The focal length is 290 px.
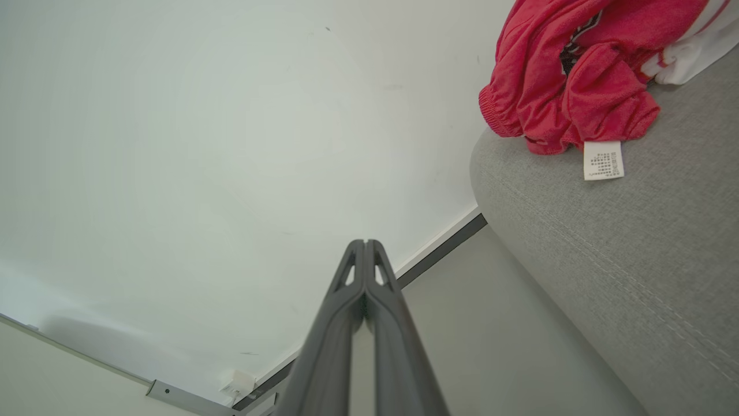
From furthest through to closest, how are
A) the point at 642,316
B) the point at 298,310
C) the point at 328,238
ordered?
the point at 298,310 → the point at 328,238 → the point at 642,316

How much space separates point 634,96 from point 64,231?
1070 millimetres

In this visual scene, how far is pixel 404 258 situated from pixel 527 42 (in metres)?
0.63

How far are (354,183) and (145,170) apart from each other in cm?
47.1

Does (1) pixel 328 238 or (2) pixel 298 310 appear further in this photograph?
(2) pixel 298 310

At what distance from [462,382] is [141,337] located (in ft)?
3.20

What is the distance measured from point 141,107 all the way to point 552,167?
723mm

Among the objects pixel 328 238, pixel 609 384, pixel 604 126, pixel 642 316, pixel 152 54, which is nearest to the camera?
pixel 642 316

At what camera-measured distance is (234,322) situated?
2.888 ft

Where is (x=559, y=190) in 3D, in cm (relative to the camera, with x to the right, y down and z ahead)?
(17.2, -3.5, 25.1)

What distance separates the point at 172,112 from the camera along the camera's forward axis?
1.864 ft

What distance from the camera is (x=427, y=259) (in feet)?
2.67

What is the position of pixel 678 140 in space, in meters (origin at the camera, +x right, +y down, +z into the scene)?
(0.208, -0.060, 0.179)

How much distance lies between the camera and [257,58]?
53.4 centimetres

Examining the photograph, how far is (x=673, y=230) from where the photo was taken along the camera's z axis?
16.5cm

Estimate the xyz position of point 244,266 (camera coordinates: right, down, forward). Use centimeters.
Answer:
(-34.3, 10.1, 77.6)

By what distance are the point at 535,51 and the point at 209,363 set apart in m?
1.19

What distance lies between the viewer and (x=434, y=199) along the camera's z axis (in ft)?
2.37

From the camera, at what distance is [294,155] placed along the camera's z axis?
63.5 cm

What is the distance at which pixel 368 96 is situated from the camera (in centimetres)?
58.6

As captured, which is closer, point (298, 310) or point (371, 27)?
point (371, 27)

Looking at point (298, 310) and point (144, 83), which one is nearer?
point (144, 83)

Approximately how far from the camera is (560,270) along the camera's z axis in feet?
0.82
